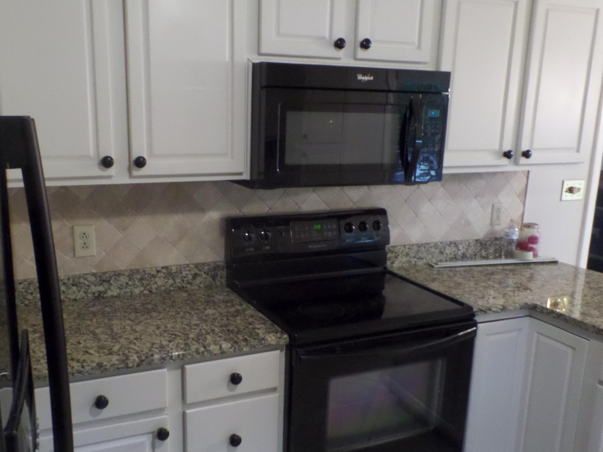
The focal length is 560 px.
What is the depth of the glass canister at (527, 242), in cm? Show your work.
Endpoints: (535, 222), (532, 257)
Physical size ~ 18.2 cm
Apparent size = sqrt((535 - 532)**2 + (257 - 222)**2) = 35 px
Distance from the camera = focal length * physical size / apparent size = 560 * 18.2 / 35 = 291.2 cm
